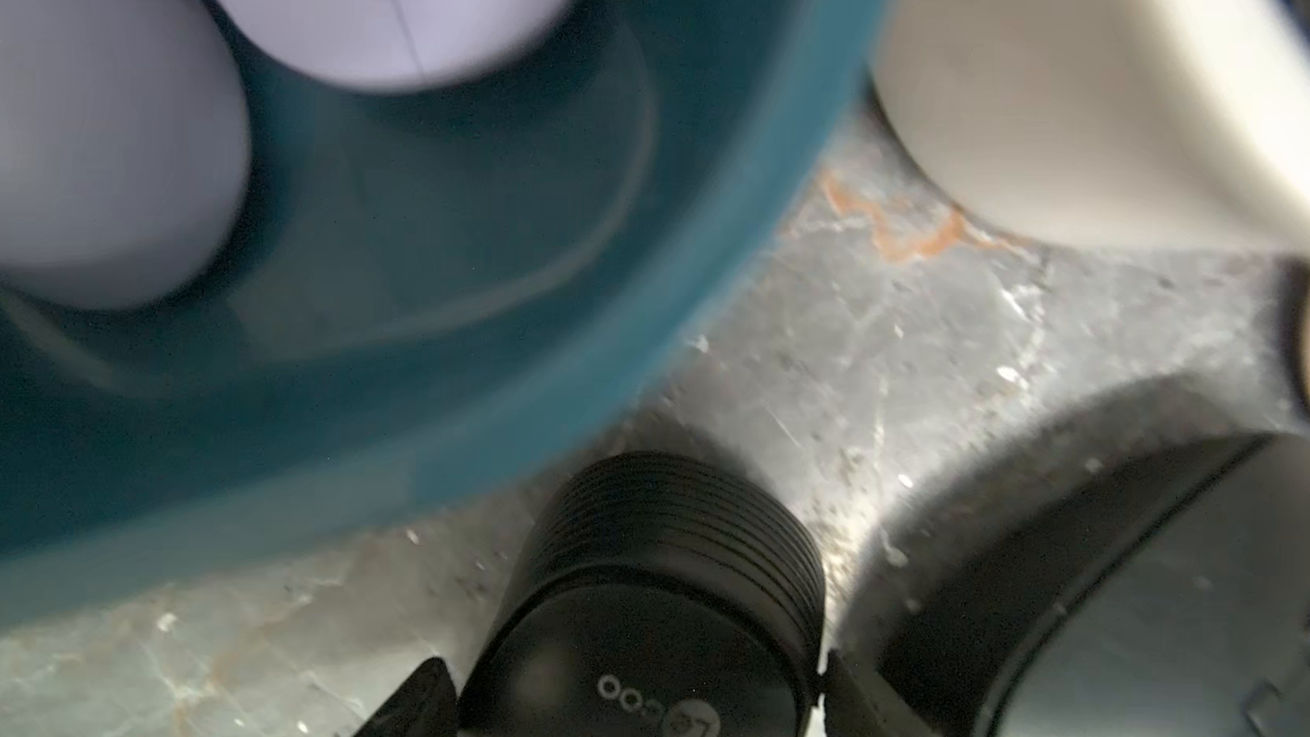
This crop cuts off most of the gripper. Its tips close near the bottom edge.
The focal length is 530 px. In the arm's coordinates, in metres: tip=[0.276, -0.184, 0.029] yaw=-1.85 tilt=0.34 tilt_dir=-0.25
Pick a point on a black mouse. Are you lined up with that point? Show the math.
Black mouse: pixel (641, 706)
Spot straight below the gripper: (643, 697)
Gap right in the image: about 0.000 m
Gap up in the image: about 0.005 m
Image right, in the arm's axes = (cos(yaw), sin(yaw)) = (cos(-1.85), sin(-1.85)) = (-0.276, -0.961)
Image up, in the arm's axes = (-sin(yaw), cos(yaw)) = (0.961, -0.276)
Move = gap right * image right + gap up * image up = 0.000 * (-0.276, -0.961) + 0.005 * (0.961, -0.276) = (0.005, -0.001) m
Target = tip + move = (0.276, -0.184) + (0.005, -0.001) = (0.281, -0.185) m
Distance to move = sqrt(0.005^2 + (-0.001)^2) = 0.005 m
Lined up (within 0.02 m)? 0.005 < 0.02, so yes
